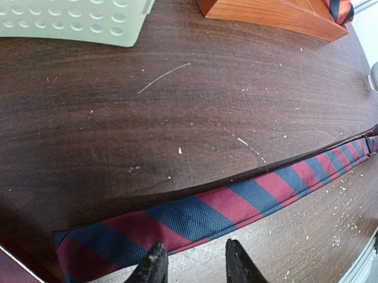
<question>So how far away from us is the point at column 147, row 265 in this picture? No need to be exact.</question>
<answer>About 7 cm from the camera.</answer>
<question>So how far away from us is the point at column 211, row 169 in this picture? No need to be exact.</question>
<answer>About 16 cm from the camera.</answer>
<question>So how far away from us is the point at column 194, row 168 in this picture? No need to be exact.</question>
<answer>About 15 cm from the camera.</answer>
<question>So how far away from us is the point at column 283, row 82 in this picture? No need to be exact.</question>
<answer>About 21 cm from the camera.</answer>
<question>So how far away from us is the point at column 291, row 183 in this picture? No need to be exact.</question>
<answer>About 19 cm from the camera.</answer>
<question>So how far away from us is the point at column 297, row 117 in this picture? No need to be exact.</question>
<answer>About 22 cm from the camera.</answer>
